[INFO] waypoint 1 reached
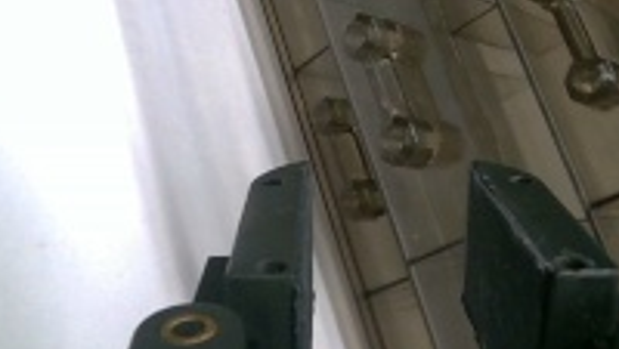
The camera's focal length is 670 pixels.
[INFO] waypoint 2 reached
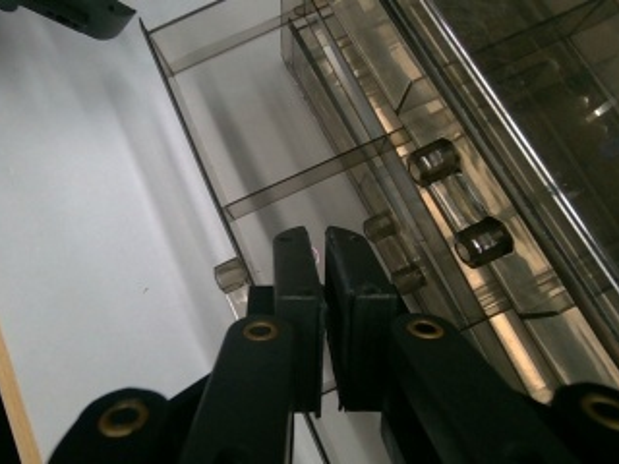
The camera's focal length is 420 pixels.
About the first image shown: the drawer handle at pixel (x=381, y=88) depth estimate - 17.7 centimeters.
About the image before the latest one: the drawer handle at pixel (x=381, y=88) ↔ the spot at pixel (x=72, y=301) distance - 9.2 centimeters.
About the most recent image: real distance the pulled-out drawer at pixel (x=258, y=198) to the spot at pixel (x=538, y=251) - 12.6 centimeters.
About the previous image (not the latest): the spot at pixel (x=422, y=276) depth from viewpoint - 16.7 centimeters.
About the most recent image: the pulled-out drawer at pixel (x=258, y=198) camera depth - 19.9 centimeters.
